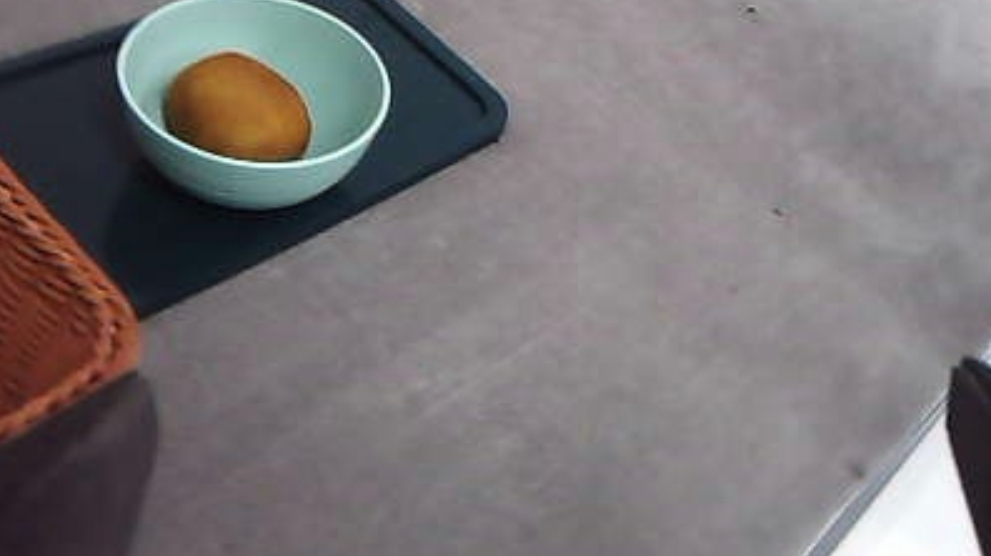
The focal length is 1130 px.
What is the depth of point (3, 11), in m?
0.587
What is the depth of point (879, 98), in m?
0.757
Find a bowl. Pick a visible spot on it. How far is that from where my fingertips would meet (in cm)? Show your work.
Where the fingertips would meet: pixel (566, 397), depth ~ 12.3 cm
Bowl: pixel (334, 71), depth ~ 56.8 cm
Forward = object depth - fingertip depth = 56.8 - 12.3 = 44.5 cm
Right of the fingertips ~ -11.3 cm
Down from the fingertips ~ -5.6 cm
Total distance = sqrt(forward**2 + right**2 + down**2) = sqrt(44.5**2 + (-11.3)**2 + (-5.6)**2) = 46.3 cm
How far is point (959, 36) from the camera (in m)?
0.847
